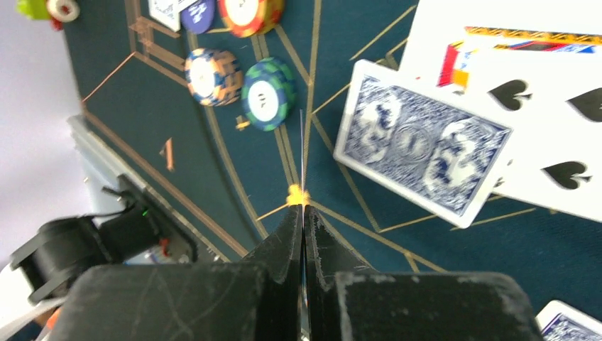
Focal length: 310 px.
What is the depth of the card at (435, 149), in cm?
16.1
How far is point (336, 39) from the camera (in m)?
0.172
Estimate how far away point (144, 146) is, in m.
0.402
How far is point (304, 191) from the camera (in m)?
0.233
